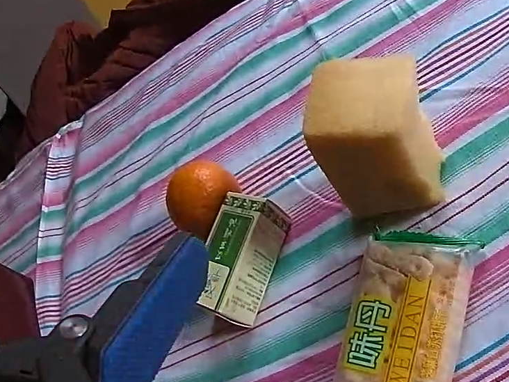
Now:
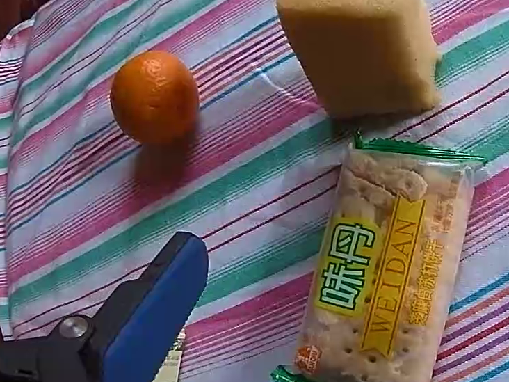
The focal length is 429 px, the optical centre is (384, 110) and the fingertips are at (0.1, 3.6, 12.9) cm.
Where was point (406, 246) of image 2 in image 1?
[416, 316]
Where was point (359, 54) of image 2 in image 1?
[372, 167]
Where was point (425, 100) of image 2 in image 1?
[431, 198]
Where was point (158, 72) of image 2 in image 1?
[208, 179]
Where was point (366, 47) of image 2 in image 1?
[376, 161]
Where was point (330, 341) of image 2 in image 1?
out of view
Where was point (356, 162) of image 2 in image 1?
[375, 251]
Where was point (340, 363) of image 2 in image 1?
out of view
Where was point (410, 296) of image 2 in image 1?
[421, 356]
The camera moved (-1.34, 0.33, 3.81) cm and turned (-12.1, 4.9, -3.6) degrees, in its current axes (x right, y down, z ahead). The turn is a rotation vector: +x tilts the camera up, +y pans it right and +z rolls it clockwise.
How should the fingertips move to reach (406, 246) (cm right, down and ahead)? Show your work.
Match in image 1: (416, 316)
Lens distortion: large, but it mostly cancels out here
Corrected for the turn = (416, 316) rotated by (12.1, -4.9, 3.6) degrees = (369, 214)
Parallax in x = 369 − 406 = -37 px
Pixels from centre = 369 − 384 = -15 px
Depth = (focal length × move right − pixels from centre × move ahead) ÷ parallax = (429 × (-1.34) − (-15) × 3.81) ÷ (-37) = (-574.86 − (-57.15)) ÷ (-37) = -517.71 ÷ (-37) = 14.0 cm
Right of the camera ≈ 0.7 cm
Down from the camera ≈ 4.6 cm
From the fingertips = (right, down, depth) − fingertips = (0.7, 4.6, 14.0) − (0.1, 3.6, 12.9) = (0.6, 1.0, 1.1) cm
Between the fingers? maybe
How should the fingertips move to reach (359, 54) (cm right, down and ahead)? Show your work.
Match in image 1: (372, 167)
Lens distortion: small
Corrected for the turn = (372, 167) rotated by (12.1, -4.9, 3.6) degrees = (334, 74)
Parallax in x = 334 − 359 = -25 px
Pixels from centre = 334 − 384 = -50 px
Depth = (focal length × move right − pixels from centre × move ahead) ÷ parallax = (429 × (-1.34) − (-50) × 3.81) ÷ (-25) = (-574.86 − (-190.5)) ÷ (-25) = -384.36 ÷ (-25) = 15.4 cm
Right of the camera = (x − centre x) × depth ÷ focal length = (359 − 384) × 15.4 ÷ 429 = -0.9 cm
Down from the camera = (y − centre y) × depth ÷ focal length = (54 − 110) × 15.4 ÷ 429 = -2.0 cm
From the fingertips = (right, down, depth) − fingertips = (-0.9, -2.0, 15.4) − (0.1, 3.6, 12.9) = (-1.0, -5.6, 2.5) cm
Between the fingers? no
